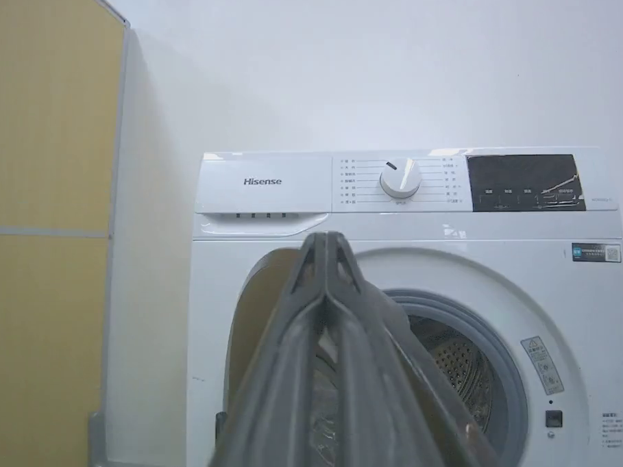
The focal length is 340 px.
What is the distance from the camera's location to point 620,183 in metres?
0.830

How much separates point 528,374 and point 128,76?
4.260 ft

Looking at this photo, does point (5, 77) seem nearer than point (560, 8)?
Yes

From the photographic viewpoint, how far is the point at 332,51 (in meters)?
0.968

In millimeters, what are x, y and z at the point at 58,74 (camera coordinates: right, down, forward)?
(-657, -411, 860)

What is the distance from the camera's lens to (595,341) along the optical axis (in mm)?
408

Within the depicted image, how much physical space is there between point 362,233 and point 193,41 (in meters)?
0.944

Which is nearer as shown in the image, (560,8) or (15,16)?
(15,16)

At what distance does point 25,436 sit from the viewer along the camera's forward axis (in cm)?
79.7

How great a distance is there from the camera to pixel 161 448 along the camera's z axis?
3.382 ft

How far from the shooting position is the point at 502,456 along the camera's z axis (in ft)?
1.419

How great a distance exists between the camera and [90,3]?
936 mm

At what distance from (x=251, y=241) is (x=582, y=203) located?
1.509ft

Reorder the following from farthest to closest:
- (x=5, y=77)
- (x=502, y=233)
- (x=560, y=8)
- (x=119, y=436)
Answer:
(x=119, y=436), (x=560, y=8), (x=5, y=77), (x=502, y=233)

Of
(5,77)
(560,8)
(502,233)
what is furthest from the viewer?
(560,8)

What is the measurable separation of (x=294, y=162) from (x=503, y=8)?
0.896m

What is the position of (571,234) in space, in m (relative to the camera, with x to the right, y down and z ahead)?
(0.347, 0.002, 0.419)

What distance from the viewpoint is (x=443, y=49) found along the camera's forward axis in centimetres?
91.6

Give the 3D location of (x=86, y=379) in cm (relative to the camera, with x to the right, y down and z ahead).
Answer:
(-64.2, 41.6, 97.8)

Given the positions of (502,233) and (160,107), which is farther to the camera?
(160,107)

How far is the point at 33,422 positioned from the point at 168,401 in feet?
1.066

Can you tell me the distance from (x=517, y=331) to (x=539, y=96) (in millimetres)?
767

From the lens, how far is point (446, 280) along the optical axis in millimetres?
455
